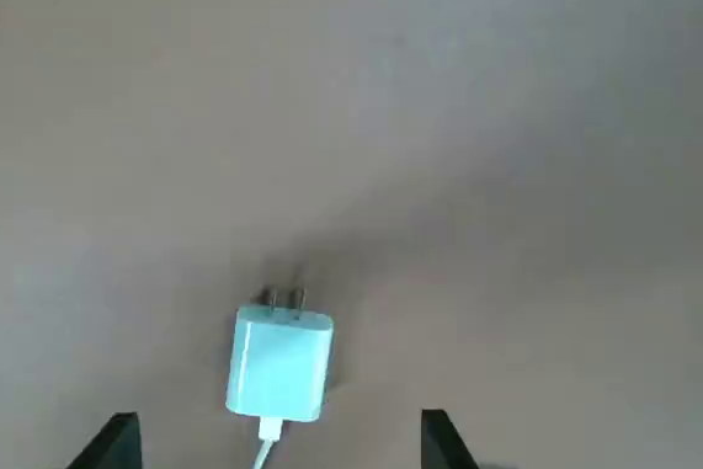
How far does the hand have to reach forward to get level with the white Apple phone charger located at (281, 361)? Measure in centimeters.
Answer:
4.9 cm
